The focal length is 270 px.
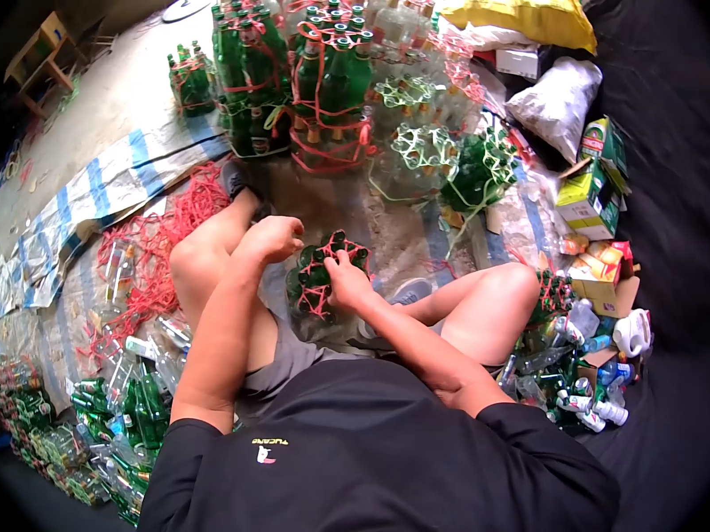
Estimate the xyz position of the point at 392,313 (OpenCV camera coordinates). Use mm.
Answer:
(66, 86, 485)

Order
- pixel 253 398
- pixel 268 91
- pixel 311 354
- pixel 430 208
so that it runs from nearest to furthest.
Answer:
pixel 253 398 → pixel 311 354 → pixel 268 91 → pixel 430 208

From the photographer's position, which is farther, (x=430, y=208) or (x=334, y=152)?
(x=430, y=208)

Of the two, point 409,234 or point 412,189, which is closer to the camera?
point 412,189

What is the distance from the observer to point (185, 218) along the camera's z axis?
79.2 cm

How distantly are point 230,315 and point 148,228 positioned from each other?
78.7cm

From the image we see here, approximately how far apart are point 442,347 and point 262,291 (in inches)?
24.29

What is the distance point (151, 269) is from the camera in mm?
787

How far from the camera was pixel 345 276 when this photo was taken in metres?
0.57

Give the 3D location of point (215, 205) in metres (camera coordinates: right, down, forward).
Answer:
(-0.479, -0.204, 0.834)

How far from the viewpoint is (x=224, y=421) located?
0.31 m

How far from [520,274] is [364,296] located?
1.016 ft

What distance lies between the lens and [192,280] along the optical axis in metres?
0.37

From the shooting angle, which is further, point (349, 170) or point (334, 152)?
point (349, 170)

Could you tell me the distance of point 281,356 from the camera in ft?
1.48

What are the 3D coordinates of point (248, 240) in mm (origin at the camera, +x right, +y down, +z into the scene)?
(-166, -38, 402)

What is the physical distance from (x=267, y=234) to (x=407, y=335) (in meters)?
0.28

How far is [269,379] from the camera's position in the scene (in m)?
0.41

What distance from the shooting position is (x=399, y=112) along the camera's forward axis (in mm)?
785

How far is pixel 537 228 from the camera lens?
100.5 cm

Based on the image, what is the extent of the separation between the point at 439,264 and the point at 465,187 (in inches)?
11.33

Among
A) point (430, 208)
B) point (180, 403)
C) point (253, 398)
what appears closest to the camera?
point (180, 403)

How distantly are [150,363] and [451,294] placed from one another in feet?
3.35
